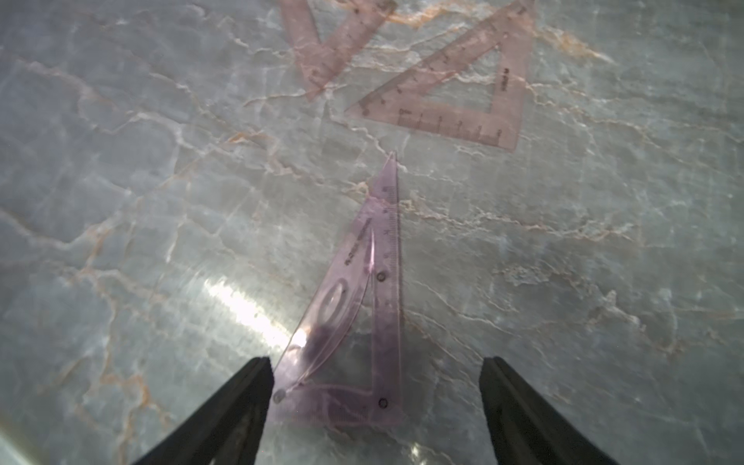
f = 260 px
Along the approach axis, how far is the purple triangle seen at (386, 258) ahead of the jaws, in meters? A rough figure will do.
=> 0.04 m
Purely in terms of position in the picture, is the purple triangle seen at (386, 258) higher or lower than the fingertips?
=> higher
